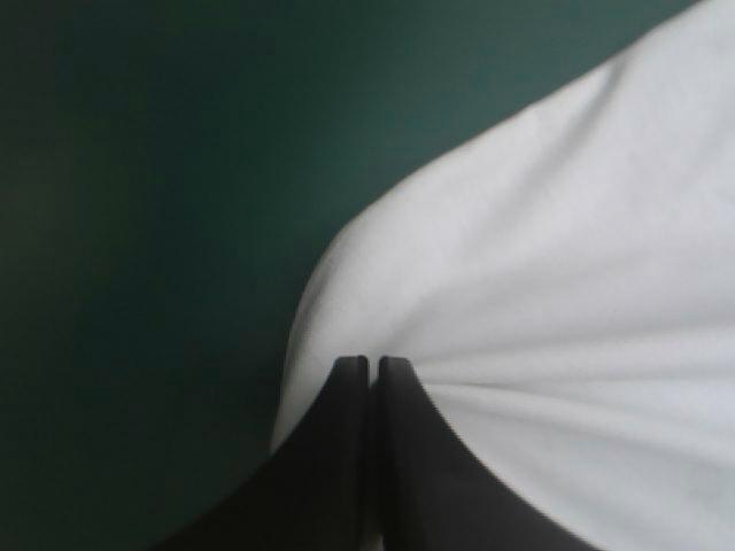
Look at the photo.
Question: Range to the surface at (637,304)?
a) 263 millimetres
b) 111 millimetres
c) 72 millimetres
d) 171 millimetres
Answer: d

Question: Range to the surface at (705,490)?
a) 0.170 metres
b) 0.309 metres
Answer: a

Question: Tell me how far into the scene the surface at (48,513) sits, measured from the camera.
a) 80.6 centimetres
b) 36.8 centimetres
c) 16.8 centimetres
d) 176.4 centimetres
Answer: c

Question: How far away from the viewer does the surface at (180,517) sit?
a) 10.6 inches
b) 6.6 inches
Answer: b

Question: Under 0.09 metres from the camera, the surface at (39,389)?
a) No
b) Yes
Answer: a

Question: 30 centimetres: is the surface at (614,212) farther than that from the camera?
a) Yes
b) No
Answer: b

